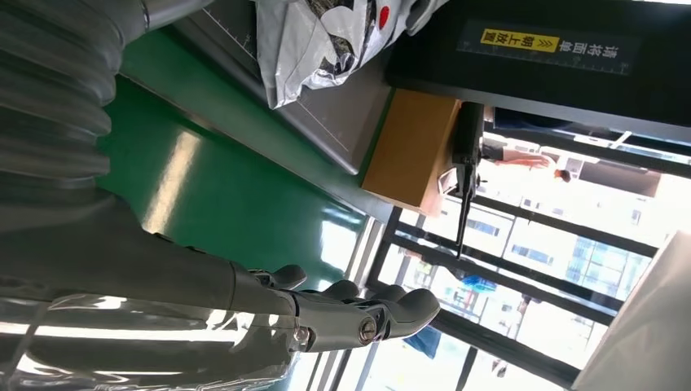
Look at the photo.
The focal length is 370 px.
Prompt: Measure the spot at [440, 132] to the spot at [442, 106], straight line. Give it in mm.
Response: 45 mm

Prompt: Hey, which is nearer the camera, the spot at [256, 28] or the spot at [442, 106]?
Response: the spot at [256, 28]

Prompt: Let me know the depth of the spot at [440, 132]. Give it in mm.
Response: 596 mm

